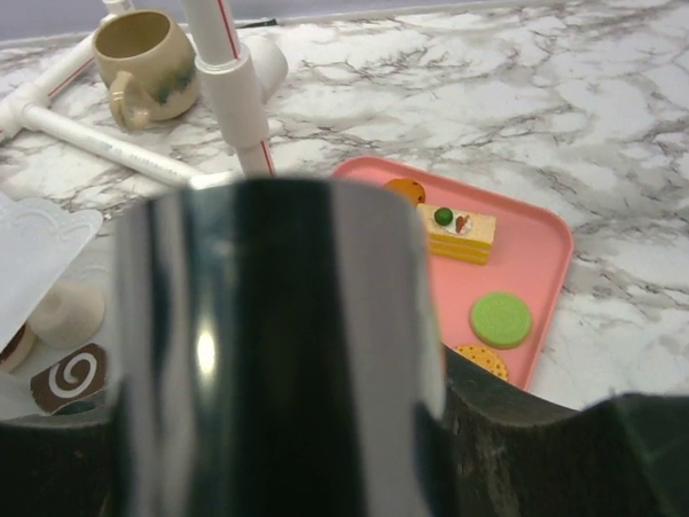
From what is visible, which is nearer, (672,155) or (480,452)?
(480,452)

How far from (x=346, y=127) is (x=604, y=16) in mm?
347

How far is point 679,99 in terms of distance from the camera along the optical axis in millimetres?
455

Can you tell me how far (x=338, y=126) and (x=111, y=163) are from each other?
0.822ft

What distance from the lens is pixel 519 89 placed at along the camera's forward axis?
48.4 cm

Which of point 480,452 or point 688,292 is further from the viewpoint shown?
point 688,292

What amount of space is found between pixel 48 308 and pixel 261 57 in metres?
0.267

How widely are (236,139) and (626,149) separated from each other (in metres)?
0.363

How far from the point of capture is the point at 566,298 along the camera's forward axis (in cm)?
35.5

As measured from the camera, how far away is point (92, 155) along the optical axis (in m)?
0.496

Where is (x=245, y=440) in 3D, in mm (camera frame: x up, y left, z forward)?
(-35, 19, 86)

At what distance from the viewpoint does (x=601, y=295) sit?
0.353 metres

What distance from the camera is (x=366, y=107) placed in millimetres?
493

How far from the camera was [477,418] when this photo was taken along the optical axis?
73 mm

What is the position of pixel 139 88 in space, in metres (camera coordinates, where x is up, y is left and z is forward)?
(0.170, 0.206, 0.448)

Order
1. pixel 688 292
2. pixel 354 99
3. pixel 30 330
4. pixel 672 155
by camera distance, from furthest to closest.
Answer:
pixel 354 99 → pixel 672 155 → pixel 30 330 → pixel 688 292

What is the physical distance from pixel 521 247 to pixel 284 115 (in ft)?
0.943

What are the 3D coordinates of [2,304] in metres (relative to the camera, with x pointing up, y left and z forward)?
(-0.025, 0.189, 0.244)

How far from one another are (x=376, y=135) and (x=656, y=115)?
0.913 ft

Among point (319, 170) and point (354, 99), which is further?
point (354, 99)

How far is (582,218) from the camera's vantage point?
392 mm

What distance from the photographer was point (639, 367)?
0.322 m

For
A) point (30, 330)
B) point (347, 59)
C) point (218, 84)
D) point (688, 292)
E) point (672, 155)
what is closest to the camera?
point (218, 84)
